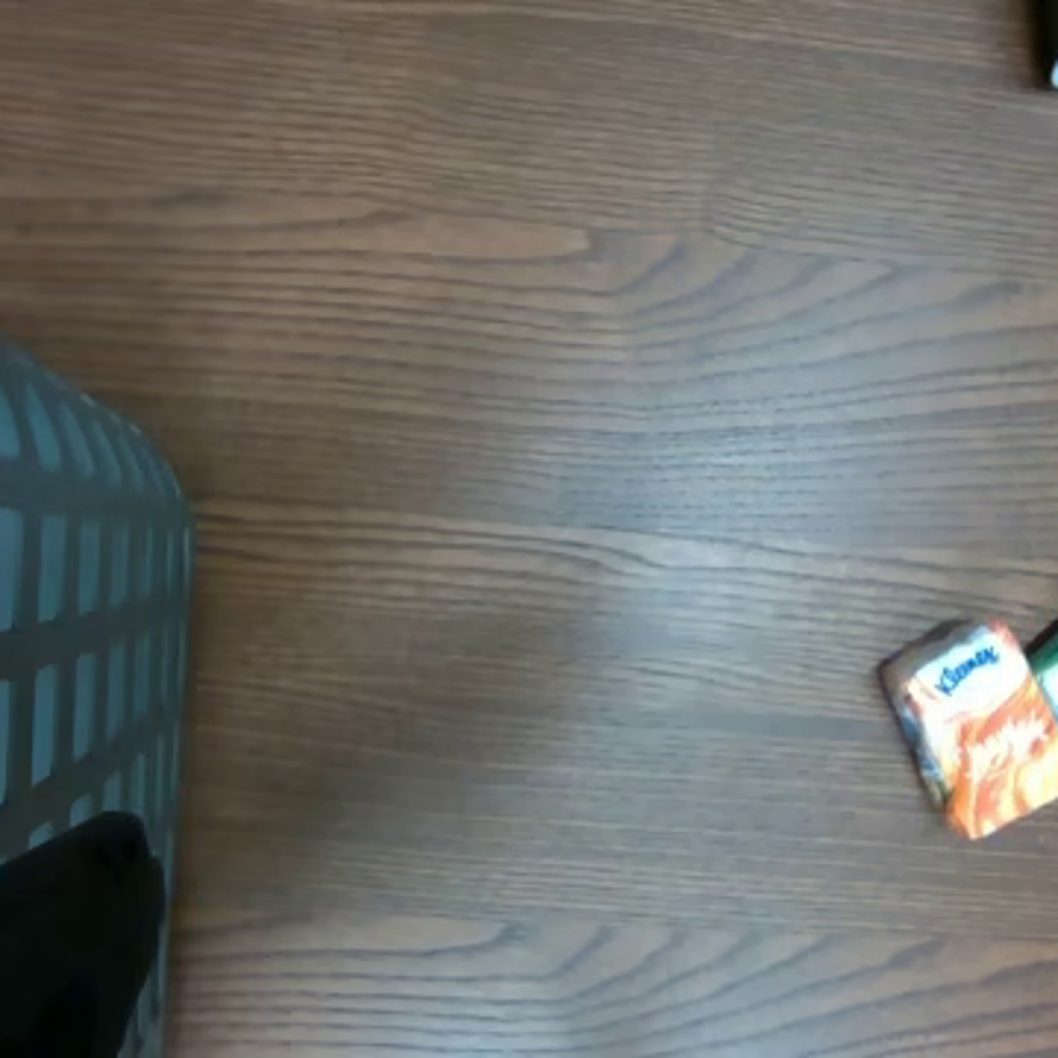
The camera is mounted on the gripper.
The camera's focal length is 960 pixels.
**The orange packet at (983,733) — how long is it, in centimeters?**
7.8 centimeters

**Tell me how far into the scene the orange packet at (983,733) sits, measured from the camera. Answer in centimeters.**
37.5 centimeters

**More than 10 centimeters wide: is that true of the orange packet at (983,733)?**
no

